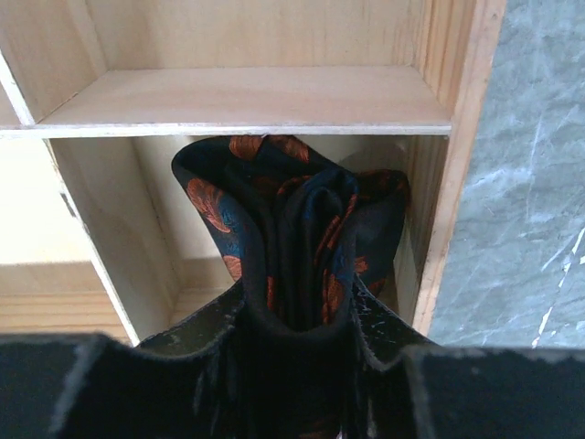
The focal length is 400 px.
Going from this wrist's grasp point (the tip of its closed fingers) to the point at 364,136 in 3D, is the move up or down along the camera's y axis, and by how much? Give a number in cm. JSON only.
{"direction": "up", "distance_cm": 5.0}

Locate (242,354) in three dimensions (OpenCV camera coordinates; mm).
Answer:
(-10, 28, 82)

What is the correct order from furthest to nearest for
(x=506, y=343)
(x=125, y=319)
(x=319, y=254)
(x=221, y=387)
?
(x=506, y=343) > (x=125, y=319) > (x=319, y=254) > (x=221, y=387)

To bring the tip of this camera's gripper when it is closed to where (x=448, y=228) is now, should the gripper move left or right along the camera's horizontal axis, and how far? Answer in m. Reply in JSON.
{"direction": "right", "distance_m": 0.043}

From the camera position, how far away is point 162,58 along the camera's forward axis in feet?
0.446

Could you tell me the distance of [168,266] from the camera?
19.0 cm

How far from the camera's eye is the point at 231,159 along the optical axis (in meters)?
0.144

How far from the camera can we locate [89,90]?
0.124 metres

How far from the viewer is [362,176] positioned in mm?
146

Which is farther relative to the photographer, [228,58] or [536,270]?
[536,270]

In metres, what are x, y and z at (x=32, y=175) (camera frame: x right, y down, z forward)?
(-0.105, -0.018, 0.167)

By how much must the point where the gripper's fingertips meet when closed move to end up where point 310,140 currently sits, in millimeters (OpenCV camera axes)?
(2, -49, 3)

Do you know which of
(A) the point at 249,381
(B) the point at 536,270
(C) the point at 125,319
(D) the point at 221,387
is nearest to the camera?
(D) the point at 221,387

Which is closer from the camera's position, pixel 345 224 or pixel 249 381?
pixel 249 381

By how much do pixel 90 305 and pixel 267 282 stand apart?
0.415ft

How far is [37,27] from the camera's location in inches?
4.11

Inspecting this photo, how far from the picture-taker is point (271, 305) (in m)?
0.113

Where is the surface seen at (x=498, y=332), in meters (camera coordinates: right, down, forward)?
(0.123, 0.068, 0.226)

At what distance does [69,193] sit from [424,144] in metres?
0.108

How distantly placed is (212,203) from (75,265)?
0.107m

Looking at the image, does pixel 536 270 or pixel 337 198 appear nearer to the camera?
pixel 337 198

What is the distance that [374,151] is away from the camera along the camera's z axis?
0.154 m

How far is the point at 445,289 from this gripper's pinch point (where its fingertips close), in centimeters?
9.6

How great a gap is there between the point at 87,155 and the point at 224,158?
43mm

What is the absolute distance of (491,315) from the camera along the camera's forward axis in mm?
216

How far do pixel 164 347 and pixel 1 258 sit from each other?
16.8 cm

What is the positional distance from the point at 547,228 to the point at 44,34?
0.675ft
